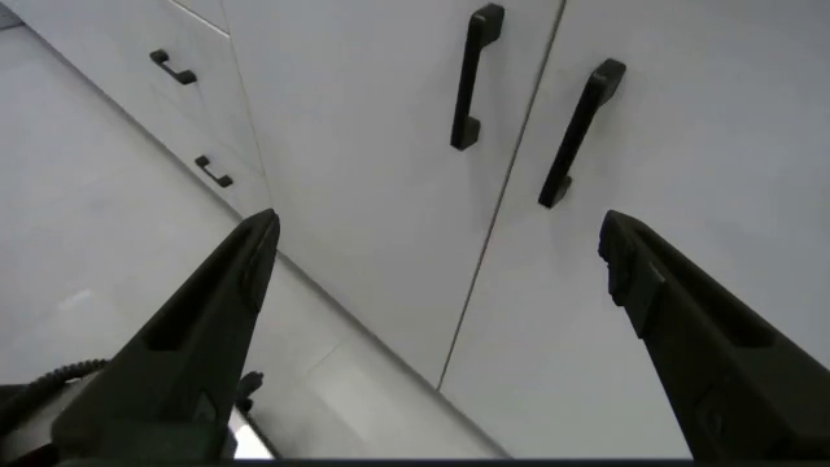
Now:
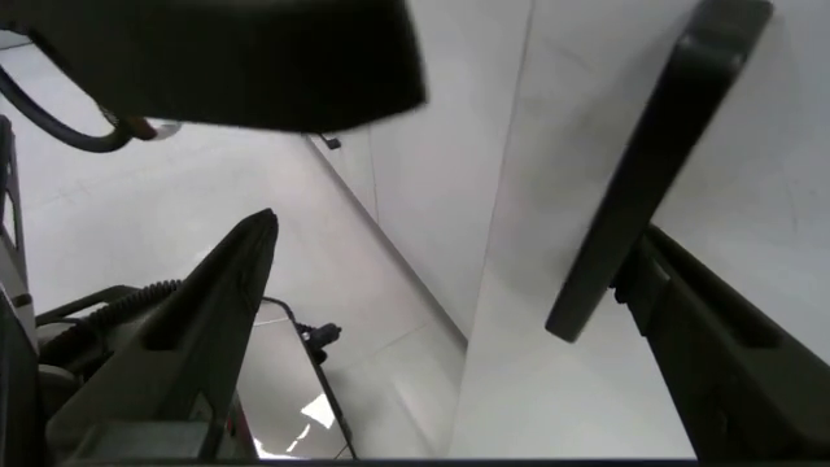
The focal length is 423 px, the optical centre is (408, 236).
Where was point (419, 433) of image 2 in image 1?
[358, 442]
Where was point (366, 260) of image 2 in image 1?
[277, 288]
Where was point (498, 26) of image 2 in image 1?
[388, 107]
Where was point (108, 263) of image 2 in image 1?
out of view
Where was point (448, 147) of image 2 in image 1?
[351, 192]
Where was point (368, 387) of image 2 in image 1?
[303, 411]
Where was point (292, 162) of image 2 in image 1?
[178, 198]
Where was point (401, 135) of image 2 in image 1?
[303, 179]
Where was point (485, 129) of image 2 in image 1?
[385, 181]
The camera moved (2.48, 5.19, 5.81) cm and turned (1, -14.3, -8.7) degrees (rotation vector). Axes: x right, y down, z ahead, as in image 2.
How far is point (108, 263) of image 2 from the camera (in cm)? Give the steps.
Match in image 1: out of view, so can't triangulate
Depth by eye ≈ 95.8 cm
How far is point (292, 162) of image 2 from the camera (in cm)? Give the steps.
Match in image 1: (178, 198)
Lens distortion: small
Without the rotation = (178, 198) rotated by (-1, 14.3, 8.7) degrees = (307, 185)
Shift in y = 185 − 162 = 23 px
Pixels from centre = 185 − 236 = -51 px
Depth = (focal length × move down − pixels from centre × move ahead) ÷ shift = (423 × 5.19 − (-51) × 5.81) ÷ 23 = (2195.37 − (-296.31)) ÷ 23 = 2491.68 ÷ 23 = 108.3 cm
